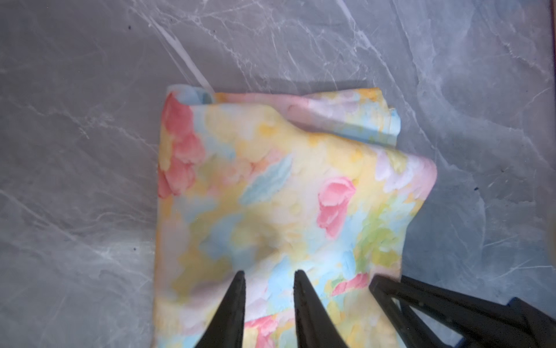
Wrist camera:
pixel x=141, y=167 camera depth	4.7 inches
estimated depth of pixel x=203, y=272	3.8 inches
range to pixel x=429, y=129	7.4 inches
